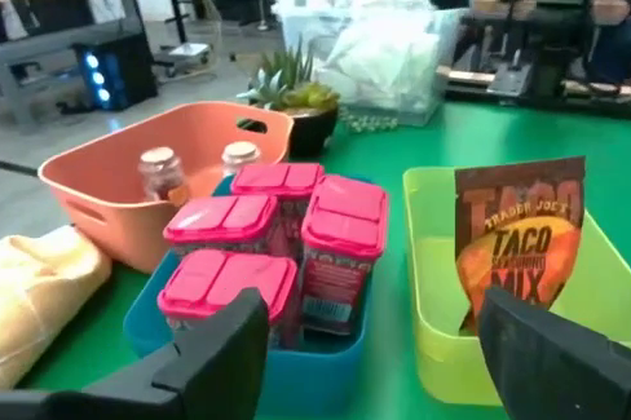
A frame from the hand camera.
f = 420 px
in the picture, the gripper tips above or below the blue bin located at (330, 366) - above
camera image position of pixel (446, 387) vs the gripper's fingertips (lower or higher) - lower
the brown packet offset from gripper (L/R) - right: 0.100 meters
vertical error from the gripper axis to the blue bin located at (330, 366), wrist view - down: 0.080 meters
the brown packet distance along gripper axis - 0.138 meters
